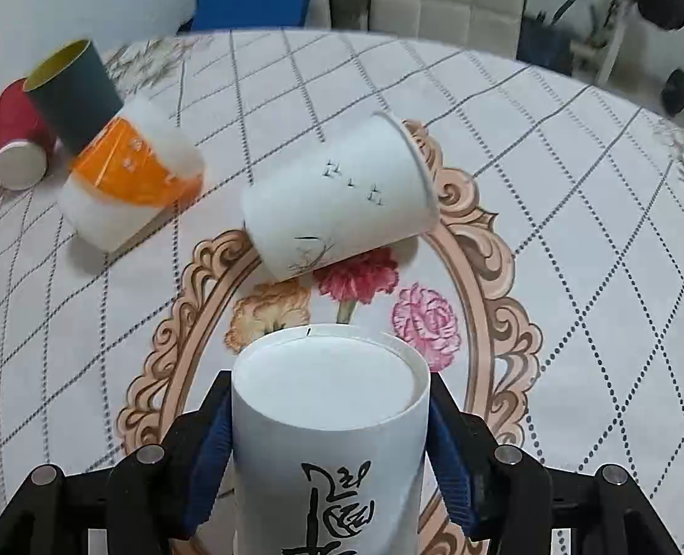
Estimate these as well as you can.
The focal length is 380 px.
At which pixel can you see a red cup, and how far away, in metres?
x=18, y=140, 0.23m
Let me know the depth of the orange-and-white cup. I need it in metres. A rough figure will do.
0.19m
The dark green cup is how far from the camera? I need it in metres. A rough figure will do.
0.21m
